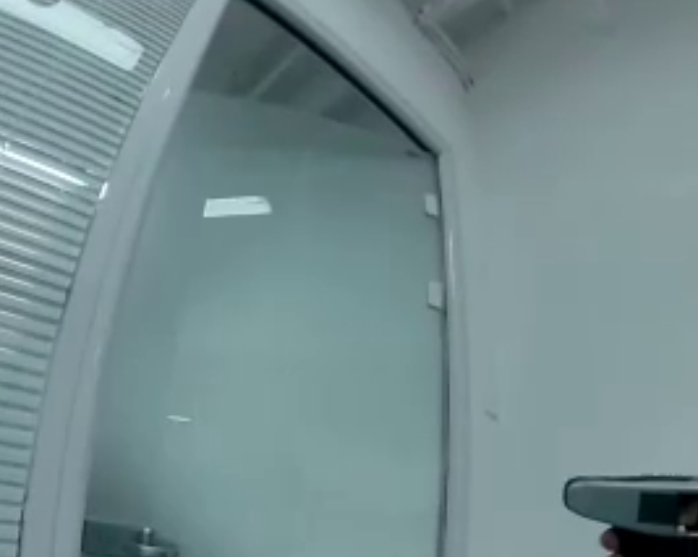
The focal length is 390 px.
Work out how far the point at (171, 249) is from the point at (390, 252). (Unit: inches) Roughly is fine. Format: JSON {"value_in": 24}
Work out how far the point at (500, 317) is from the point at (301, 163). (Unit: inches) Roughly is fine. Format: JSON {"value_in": 33}
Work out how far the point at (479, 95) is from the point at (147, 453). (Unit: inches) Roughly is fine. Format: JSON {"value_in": 78}
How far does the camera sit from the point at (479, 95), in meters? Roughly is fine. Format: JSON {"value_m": 1.85}
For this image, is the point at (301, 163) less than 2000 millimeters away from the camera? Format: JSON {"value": true}
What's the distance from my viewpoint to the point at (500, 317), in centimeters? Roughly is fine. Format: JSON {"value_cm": 133}
